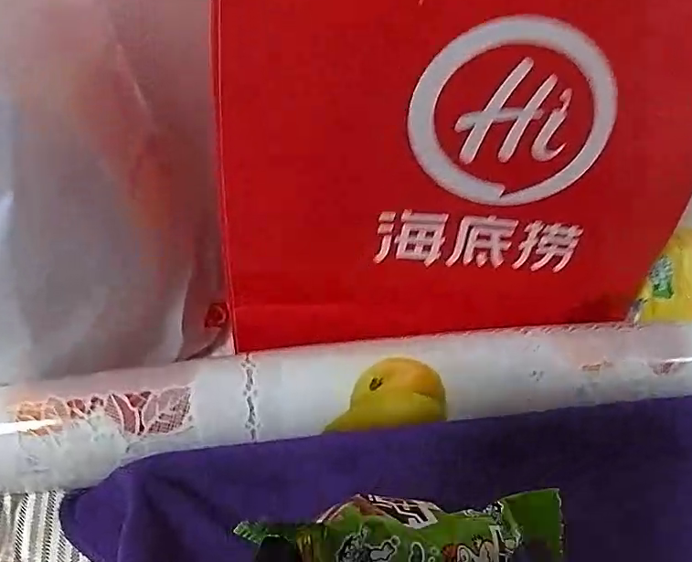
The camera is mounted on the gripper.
camera-nearest of the surface at (397, 471) and the surface at (444, 525) = The surface at (444, 525).
point-to-point distance the surface at (498, 486)–the purple towel at pixel (670, 506) = 99 millimeters.
Euclidean the surface at (486, 417)–the surface at (426, 111) = 132 millimeters.
sensor-to-purple towel at pixel (670, 506) distance = 234 millimeters.
